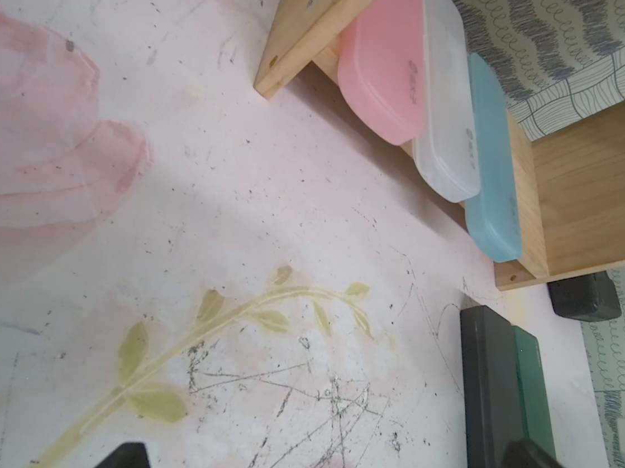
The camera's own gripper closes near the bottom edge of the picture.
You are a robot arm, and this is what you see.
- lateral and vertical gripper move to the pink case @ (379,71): Right by 3.5 centimeters and up by 7.4 centimeters.
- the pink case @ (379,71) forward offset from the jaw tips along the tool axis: 20.6 centimeters.
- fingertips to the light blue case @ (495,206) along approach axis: 24.8 centimeters.
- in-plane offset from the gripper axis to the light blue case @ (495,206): Right by 14.8 centimeters and down by 2.9 centimeters.
